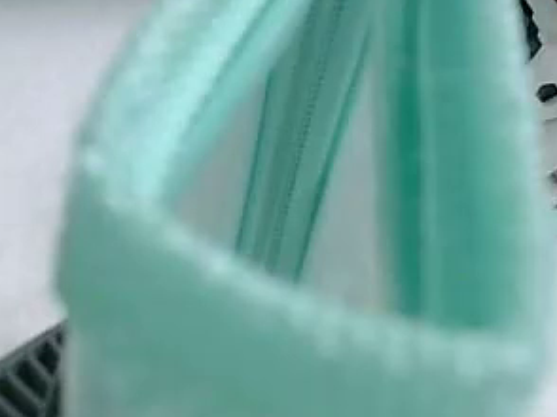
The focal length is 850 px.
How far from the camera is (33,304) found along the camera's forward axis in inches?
12.31

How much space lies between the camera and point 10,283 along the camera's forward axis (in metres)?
0.32

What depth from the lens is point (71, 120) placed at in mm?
390

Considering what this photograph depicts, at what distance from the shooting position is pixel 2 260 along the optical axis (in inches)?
12.79
